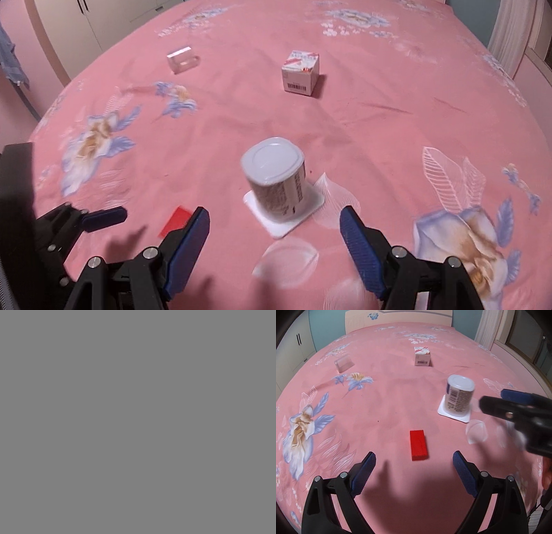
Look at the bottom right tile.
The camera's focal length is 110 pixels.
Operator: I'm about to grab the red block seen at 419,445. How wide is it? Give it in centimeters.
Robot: About 2.1 cm, judging by the image.
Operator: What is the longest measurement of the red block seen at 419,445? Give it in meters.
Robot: It measures roughly 0.042 m.
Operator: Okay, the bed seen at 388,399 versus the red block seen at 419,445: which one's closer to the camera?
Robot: The red block is the nearer one.
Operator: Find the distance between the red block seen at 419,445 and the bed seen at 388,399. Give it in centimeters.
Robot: Approximately 11.0 cm.
